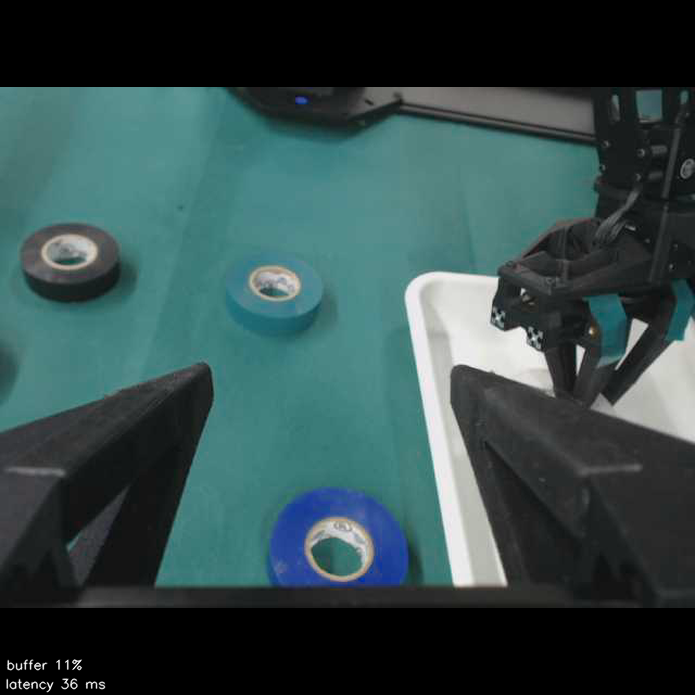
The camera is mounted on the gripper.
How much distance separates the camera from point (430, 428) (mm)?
Approximately 406 mm
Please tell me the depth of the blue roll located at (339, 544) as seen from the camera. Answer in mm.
Approximately 374 mm
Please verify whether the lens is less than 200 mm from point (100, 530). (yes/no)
Yes
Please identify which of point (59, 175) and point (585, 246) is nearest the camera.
Point (585, 246)
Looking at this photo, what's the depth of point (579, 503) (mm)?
Approximately 90 mm
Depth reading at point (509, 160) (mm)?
Approximately 709 mm
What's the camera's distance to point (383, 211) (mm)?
Approximately 609 mm
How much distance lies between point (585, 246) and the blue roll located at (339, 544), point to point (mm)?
Approximately 212 mm
